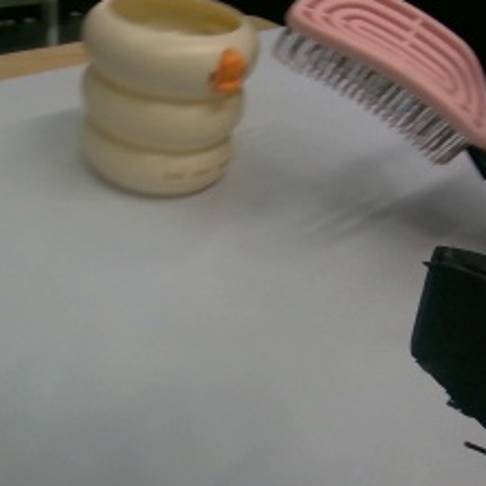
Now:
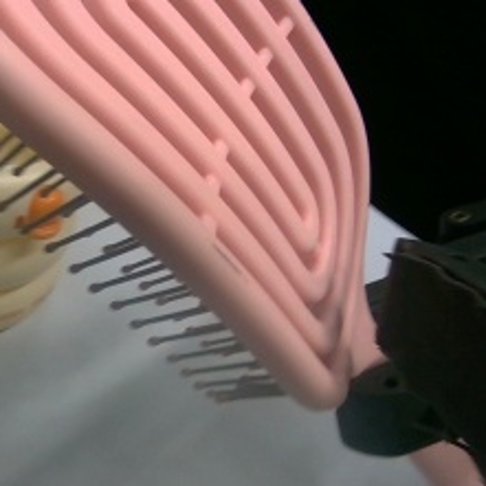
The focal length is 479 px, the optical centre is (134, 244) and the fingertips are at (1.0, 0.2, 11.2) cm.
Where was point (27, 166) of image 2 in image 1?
[215, 35]
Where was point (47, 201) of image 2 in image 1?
[232, 60]
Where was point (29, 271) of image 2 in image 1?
[222, 128]
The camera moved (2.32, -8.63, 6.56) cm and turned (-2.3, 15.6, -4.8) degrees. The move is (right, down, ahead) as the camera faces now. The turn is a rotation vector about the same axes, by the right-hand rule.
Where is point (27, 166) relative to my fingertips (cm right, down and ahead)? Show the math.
Same point in image 1: (215, 35)
Lens distortion: small
Corrected for the turn = (215, 35) rotated by (2.3, -15.6, 4.8) degrees = (102, 17)
Parallax in y = 17 - 166 = -149 px
Pixels from centre = 17 - 244 = -227 px
Depth = (focal length × move down - pixels from centre × move ahead) / parallax = (479 × (-8.63) - (-227) × 6.56) / (-149) = (-4133.77 - (-1489.12)) / (-149) = -2644.65 / (-149) = 17.7 cm
Right of the camera = (x - centre x) × depth / focal length = (27 - 134) × 17.7 / 479 = -4.0 cm
Down from the camera = (y - centre y) × depth / focal length = (166 - 244) × 17.7 / 479 = -2.9 cm
From the fingertips = (right, down, depth) - fingertips = (-4.0, -2.9, 17.7) - (1.0, 0.2, 11.2) = (-5.0, -3.1, 6.5) cm
Between the fingers? no
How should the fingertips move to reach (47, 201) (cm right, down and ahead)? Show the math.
Same point in image 1: (232, 60)
Lens distortion: small
Corrected for the turn = (232, 60) rotated by (2.3, -15.6, 4.8) degrees = (117, 45)
Parallax in y = 45 - 201 = -156 px
Pixels from centre = 45 - 244 = -199 px
Depth = (focal length × move down - pixels from centre × move ahead) / parallax = (479 × (-8.63) - (-199) × 6.56) / (-156) = (-4133.77 - (-1305.44)) / (-156) = -2828.33 / (-156) = 18.1 cm
Right of the camera = (x - centre x) × depth / focal length = (47 - 134) × 18.1 / 479 = -3.3 cm
Down from the camera = (y - centre y) × depth / focal length = (201 - 244) × 18.1 / 479 = -1.6 cm
From the fingertips = (right, down, depth) - fingertips = (-3.3, -1.6, 18.1) - (1.0, 0.2, 11.2) = (-4.3, -1.8, 6.9) cm
Between the fingers? no
